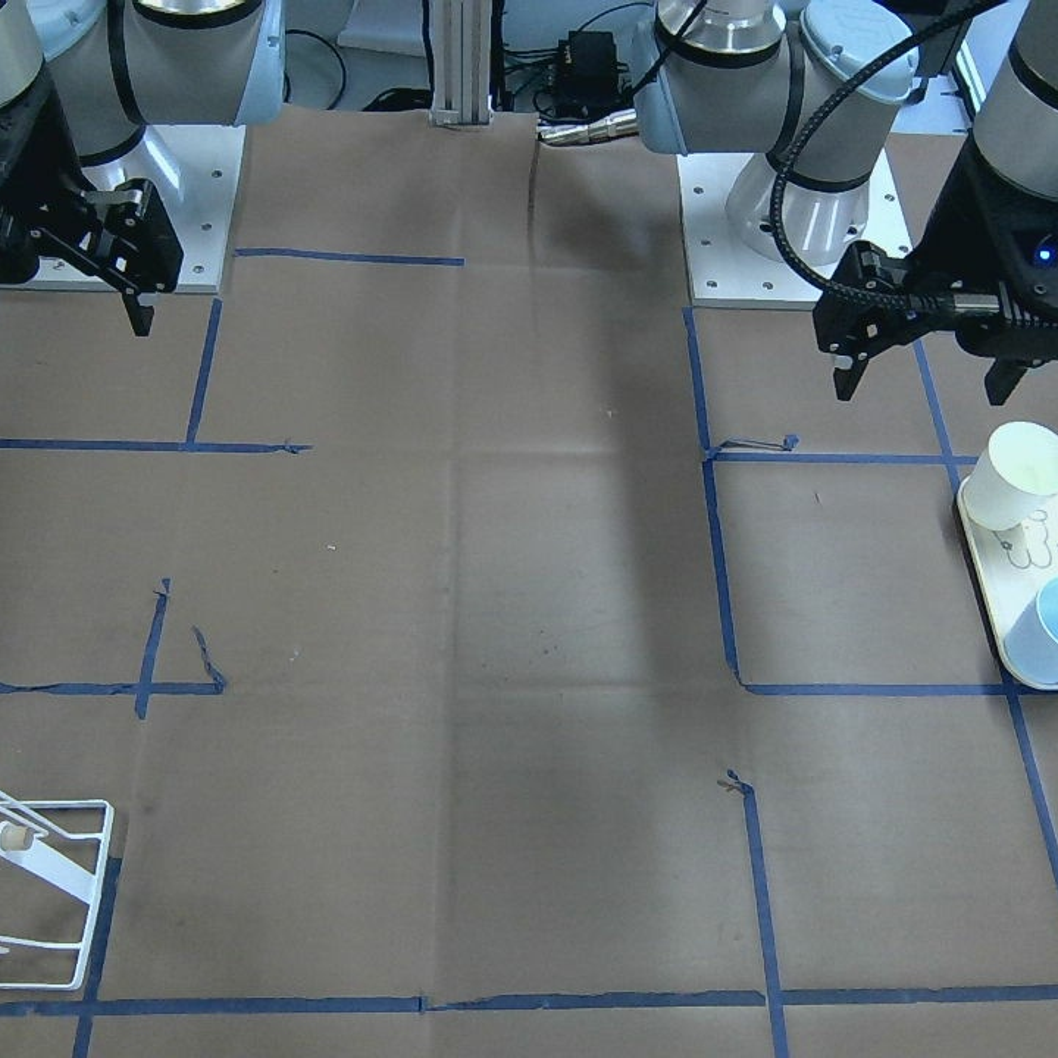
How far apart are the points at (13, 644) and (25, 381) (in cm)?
27.9
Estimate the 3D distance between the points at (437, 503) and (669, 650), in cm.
25.1
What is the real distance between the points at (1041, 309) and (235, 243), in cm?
87.1
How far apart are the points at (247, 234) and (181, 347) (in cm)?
16.0
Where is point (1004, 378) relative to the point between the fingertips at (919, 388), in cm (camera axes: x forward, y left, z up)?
-1.5, -4.4, 0.4
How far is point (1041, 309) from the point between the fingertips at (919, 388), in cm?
18.0
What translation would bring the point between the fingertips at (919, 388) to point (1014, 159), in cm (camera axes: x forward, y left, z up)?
-16.7, 2.1, 7.6
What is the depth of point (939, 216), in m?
0.506
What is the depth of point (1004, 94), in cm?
44.3
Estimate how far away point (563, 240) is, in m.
1.109
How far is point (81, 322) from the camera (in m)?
1.033
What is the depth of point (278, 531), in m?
0.928
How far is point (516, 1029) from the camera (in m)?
0.725
